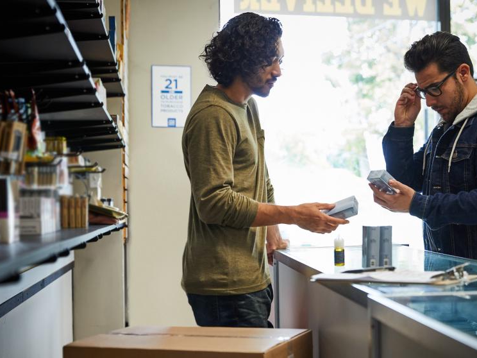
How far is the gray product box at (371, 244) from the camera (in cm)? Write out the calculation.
Edges: (371, 225), (371, 267)
Physical size ≈ 13.1 cm
Apparent size = 267 − 225 = 42 px
Focal length ≈ 580 px
Depth = focal length × physical size ÷ apparent size = 580 × 13.1 ÷ 42 = 180.9 cm
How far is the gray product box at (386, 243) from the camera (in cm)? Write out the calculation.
Edges: (386, 225), (385, 266)
Physical size ≈ 12.6 cm
Apparent size = √((386 − 385)² + (266 − 225)²) = 41 px
Depth = focal length × physical size ÷ apparent size = 580 × 12.6 ÷ 41 = 178.2 cm
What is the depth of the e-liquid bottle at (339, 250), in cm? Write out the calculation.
Edges: (338, 235), (339, 266)
Physical size ≈ 10.6 cm
Apparent size = √((339 − 338)² + (266 − 235)²) = 31 px
Depth = focal length × physical size ÷ apparent size = 580 × 10.6 ÷ 31 = 198.3 cm
